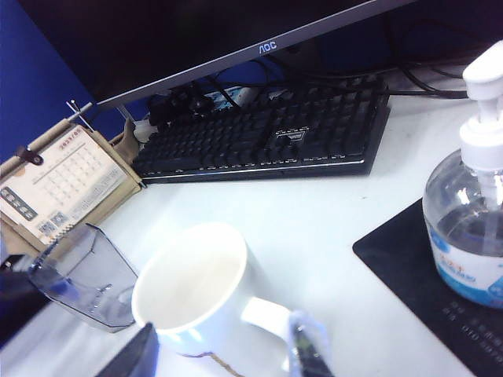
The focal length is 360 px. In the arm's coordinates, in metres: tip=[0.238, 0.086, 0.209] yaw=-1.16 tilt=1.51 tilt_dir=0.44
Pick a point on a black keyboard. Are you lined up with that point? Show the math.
Black keyboard: at (268, 133)
Going straight down, the gripper lands: below the picture
Gap right in the picture: about -0.042 m
Gap up in the picture: about 0.382 m
Picture right, in the arm's axes = (cos(yaw), sin(yaw)) = (cos(-1.16), sin(-1.16)) = (0.399, -0.917)
Picture up, in the arm's axes = (-sin(yaw), cos(yaw)) = (0.917, 0.399)
Move = gap right * picture right + gap up * picture up = -0.042 * (0.399, -0.917) + 0.382 * (0.917, 0.399) = (0.334, 0.191) m
Target = tip + move = (0.238, 0.086) + (0.334, 0.191) = (0.572, 0.277) m
Distance to move = sqrt(0.334^2 + 0.191^2) = 0.385 m
Lined up (within 0.02 m)? 0.385 >= 0.02, so no
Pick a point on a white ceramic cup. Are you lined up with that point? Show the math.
White ceramic cup: at (192, 287)
Going straight down, the gripper lands: below the picture
Gap right in the picture: about -0.093 m
Gap up in the picture: about 0.119 m
Picture right, in the arm's axes = (cos(yaw), sin(yaw)) = (cos(-1.16), sin(-1.16)) = (0.399, -0.917)
Picture up, in the arm's axes = (-sin(yaw), cos(yaw)) = (0.917, 0.399)
Move = gap right * picture right + gap up * picture up = -0.093 * (0.399, -0.917) + 0.119 * (0.917, 0.399) = (0.072, 0.133) m
Target = tip + move = (0.238, 0.086) + (0.072, 0.133) = (0.310, 0.219) m
Distance to move = sqrt(0.072^2 + 0.133^2) = 0.151 m
Lined up (within 0.02 m)? 0.151 >= 0.02, so no
